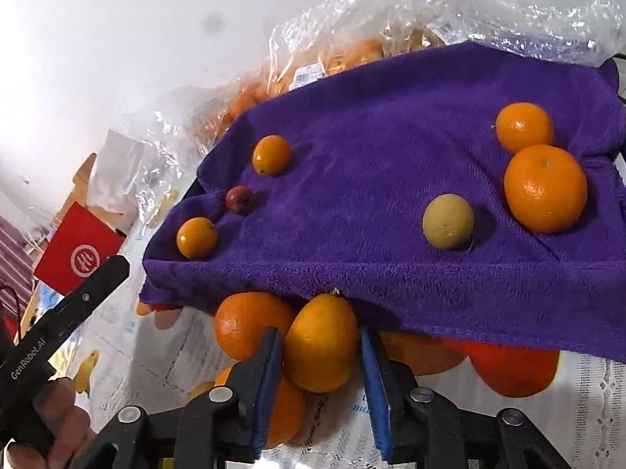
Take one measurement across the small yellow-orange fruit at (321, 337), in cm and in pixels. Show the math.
Actual span ≈ 4.0 cm
Endpoints: (319, 392), (323, 294)
Span in the image = √((323 - 319)² + (392 - 294)²) = 98 px
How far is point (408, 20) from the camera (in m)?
0.223
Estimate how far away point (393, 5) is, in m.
0.239
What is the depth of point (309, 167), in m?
0.231
